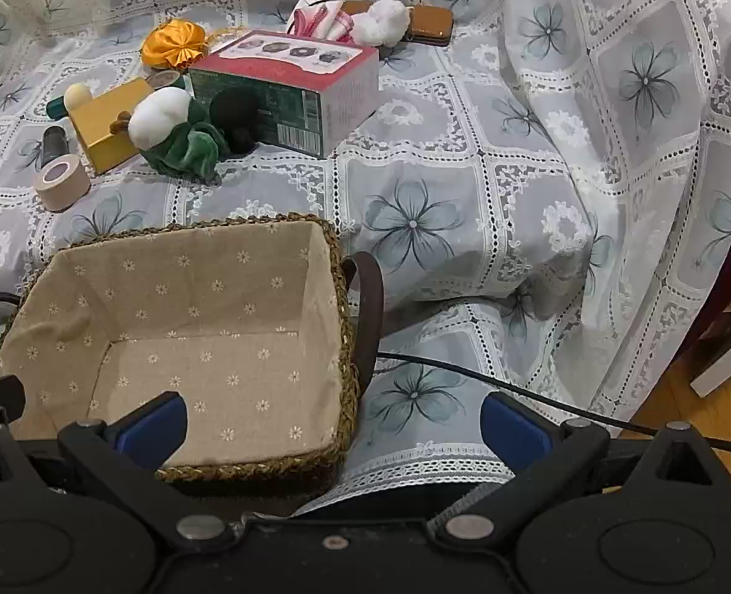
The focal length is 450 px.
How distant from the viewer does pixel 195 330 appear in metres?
0.36

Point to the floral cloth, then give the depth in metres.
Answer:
(511, 155), 0.358 metres

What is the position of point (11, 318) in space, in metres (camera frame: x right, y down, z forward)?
(-0.252, 0.018, 0.258)

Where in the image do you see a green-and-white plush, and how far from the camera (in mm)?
[169, 127], 298 mm

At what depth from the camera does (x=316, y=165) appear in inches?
13.69

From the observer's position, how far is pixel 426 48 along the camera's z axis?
481mm

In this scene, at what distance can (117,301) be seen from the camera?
337mm

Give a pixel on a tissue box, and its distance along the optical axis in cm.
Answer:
(289,87), 31.5 cm

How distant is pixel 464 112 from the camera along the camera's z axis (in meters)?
0.39

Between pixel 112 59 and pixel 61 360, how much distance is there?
1.386 feet

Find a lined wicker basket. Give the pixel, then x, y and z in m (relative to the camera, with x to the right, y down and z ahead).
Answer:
[344, 322], at (-0.012, 0.014, 0.259)

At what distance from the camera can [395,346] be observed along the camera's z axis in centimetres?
36.1

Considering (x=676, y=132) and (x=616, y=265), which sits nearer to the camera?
(x=676, y=132)

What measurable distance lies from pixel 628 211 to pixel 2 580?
414 mm

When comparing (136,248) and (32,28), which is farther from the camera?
(32,28)

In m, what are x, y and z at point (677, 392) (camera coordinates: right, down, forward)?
(0.688, 0.213, 0.825)

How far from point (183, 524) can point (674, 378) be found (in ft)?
3.54

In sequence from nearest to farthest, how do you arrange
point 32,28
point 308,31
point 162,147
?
point 162,147 < point 308,31 < point 32,28

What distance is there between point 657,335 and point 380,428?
9.69 inches

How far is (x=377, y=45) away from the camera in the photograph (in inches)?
17.74

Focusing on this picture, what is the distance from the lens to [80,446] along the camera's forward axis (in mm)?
71
